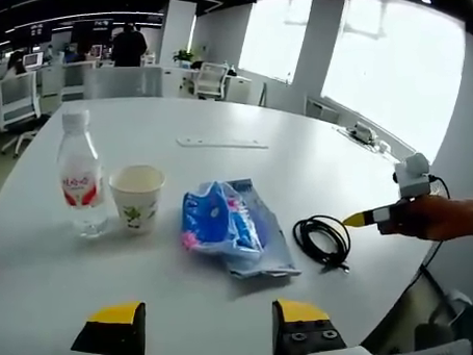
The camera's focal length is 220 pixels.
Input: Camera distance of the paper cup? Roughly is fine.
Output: 30 cm.
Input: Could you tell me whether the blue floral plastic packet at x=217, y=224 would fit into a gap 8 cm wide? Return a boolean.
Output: False
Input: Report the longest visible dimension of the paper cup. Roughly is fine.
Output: 9 cm.
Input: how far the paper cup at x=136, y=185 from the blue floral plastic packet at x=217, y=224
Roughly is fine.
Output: 13 cm.
